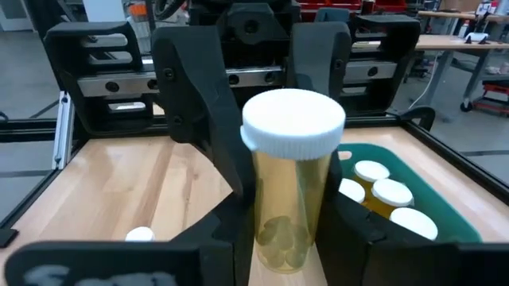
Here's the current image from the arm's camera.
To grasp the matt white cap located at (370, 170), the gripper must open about 46 mm.
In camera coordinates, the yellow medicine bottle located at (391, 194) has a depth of 308 mm.
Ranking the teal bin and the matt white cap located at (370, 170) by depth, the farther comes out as the matt white cap.
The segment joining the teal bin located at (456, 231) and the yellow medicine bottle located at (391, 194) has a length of 70 mm.
